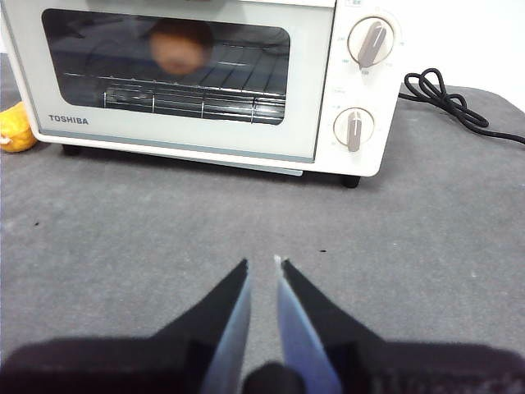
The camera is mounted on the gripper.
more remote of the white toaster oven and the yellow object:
the yellow object
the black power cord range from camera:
24 inches
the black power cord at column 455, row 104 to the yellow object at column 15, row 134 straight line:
24 inches
